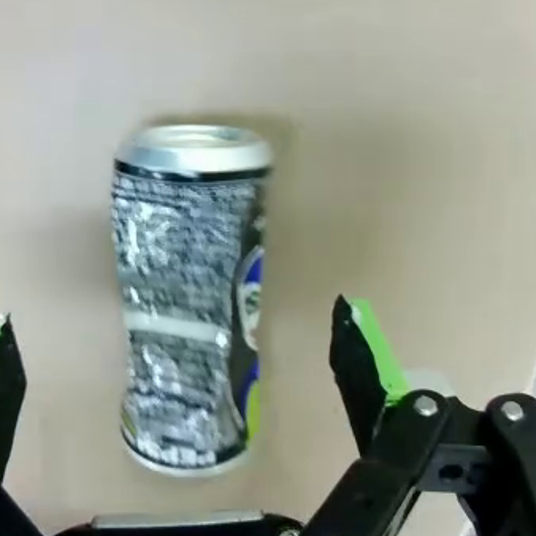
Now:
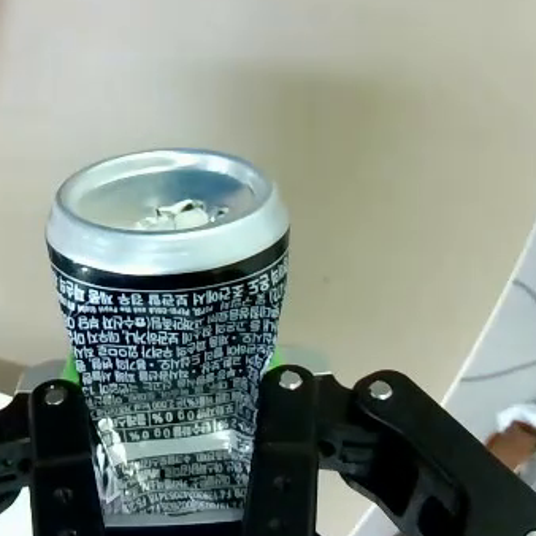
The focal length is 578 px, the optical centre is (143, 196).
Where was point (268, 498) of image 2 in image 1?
on the gripper
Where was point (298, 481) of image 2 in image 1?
on the gripper
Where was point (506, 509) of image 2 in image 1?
on the gripper
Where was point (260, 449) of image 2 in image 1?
on the gripper
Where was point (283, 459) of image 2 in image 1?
on the gripper
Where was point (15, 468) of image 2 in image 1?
on the gripper
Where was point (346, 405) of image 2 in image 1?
on the gripper
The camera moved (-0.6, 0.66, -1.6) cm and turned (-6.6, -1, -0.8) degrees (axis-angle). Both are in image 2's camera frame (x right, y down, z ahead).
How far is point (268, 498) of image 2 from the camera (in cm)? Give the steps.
Same point in image 1: it moves with the camera, so can't triangulate
Depth ≈ 8.0 cm
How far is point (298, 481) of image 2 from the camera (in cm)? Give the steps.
Same point in image 1: it moves with the camera, so can't triangulate
Depth ≈ 8.2 cm
